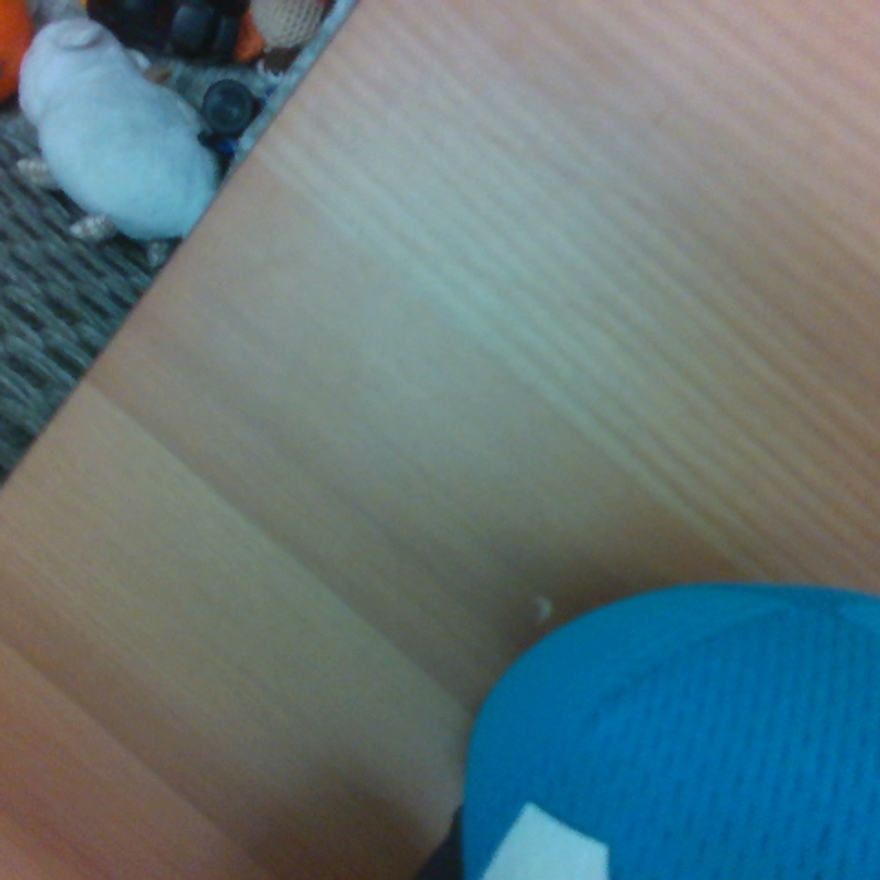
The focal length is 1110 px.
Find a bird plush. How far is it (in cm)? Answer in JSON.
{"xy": [123, 151], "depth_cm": 56.3}
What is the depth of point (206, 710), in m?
0.185
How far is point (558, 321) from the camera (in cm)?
16.6
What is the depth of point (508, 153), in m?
0.162
